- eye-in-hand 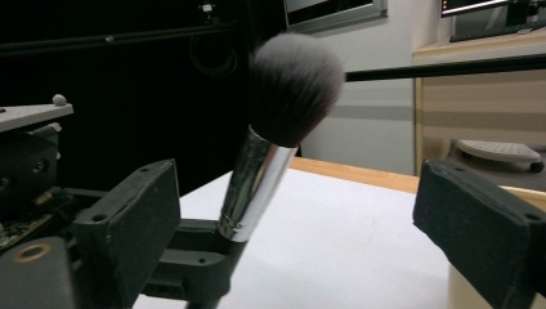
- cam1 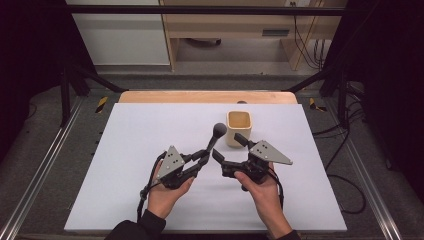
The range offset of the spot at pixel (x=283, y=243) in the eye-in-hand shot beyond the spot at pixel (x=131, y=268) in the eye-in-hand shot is 0.308 m.
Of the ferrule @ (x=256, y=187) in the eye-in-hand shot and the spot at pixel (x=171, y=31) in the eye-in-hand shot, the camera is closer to the ferrule @ (x=256, y=187) in the eye-in-hand shot.
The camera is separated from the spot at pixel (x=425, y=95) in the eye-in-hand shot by 1.328 m.
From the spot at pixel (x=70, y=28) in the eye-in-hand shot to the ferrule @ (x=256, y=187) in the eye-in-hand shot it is 1.334 m.
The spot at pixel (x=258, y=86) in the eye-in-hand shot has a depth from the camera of 0.104 m.
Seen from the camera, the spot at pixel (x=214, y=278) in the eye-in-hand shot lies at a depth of 0.125 m.
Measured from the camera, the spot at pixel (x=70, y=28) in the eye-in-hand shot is 1.077 m away.
